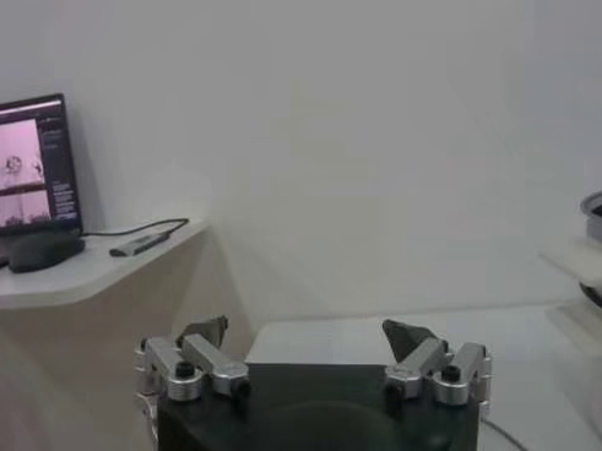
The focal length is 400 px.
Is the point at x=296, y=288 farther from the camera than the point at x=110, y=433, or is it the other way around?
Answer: point at x=110, y=433
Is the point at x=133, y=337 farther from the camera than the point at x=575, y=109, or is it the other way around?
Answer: point at x=133, y=337
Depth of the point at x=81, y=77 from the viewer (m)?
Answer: 0.719
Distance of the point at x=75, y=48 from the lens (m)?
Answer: 0.710
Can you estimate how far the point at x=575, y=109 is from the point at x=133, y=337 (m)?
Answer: 0.874
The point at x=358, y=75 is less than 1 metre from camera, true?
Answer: yep
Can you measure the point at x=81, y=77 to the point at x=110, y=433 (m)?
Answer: 0.739
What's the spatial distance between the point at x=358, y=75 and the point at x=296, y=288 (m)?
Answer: 0.374
